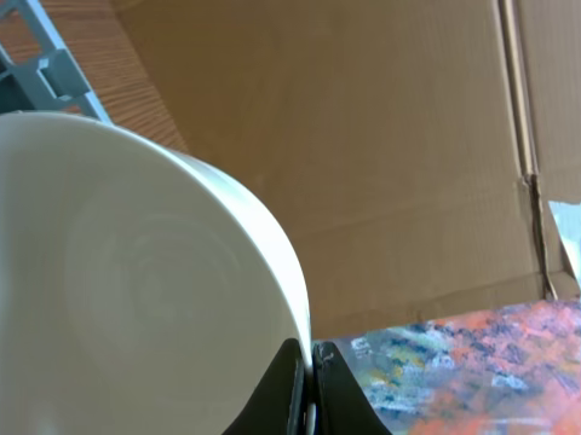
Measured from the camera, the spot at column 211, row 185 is 10.9cm away.
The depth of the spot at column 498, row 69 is 47.0cm.
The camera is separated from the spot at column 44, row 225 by 13.4cm.
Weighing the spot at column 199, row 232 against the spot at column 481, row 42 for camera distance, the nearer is the spot at column 199, row 232.
